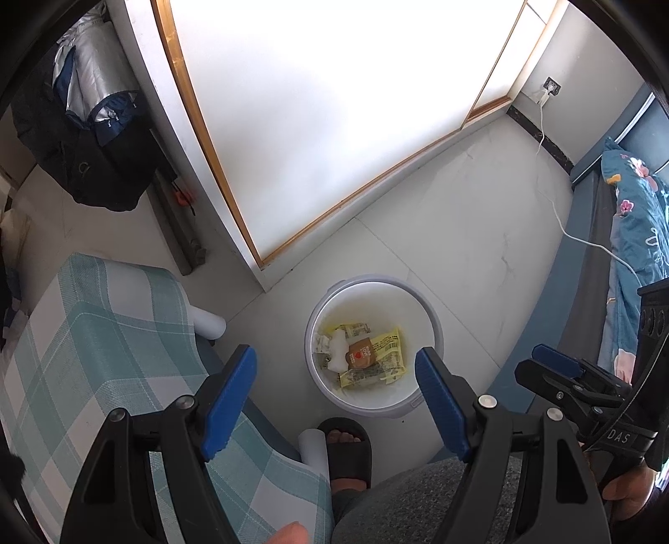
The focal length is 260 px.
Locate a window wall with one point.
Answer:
[335, 103]

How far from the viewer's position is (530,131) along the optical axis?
0.93m

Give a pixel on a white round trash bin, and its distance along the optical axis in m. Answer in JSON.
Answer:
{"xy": [433, 329], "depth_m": 0.355}

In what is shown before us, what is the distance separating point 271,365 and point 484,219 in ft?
2.46

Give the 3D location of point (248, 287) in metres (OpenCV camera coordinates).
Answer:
(-0.201, 0.004, 0.588)

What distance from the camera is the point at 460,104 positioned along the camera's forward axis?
501mm

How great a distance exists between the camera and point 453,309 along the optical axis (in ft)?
1.99

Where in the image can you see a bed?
(631, 234)

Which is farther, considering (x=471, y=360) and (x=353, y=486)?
(x=471, y=360)

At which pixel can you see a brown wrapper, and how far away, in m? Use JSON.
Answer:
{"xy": [361, 353], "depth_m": 0.495}

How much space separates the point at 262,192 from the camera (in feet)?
1.02

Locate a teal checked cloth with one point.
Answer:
(83,334)

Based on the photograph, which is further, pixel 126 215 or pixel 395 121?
pixel 126 215

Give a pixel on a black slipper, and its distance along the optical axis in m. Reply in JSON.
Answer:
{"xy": [346, 447], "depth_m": 0.446}

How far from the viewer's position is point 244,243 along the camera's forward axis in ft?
1.21

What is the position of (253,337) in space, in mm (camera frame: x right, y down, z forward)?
(-181, 116, 555)

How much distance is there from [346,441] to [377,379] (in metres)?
0.15

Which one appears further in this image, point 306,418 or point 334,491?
point 306,418

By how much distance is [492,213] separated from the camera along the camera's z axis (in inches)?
28.29

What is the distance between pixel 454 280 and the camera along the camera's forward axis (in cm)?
63.2

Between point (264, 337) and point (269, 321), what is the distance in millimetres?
38

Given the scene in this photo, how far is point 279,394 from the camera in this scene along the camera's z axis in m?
0.52

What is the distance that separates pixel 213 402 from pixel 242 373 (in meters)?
0.03
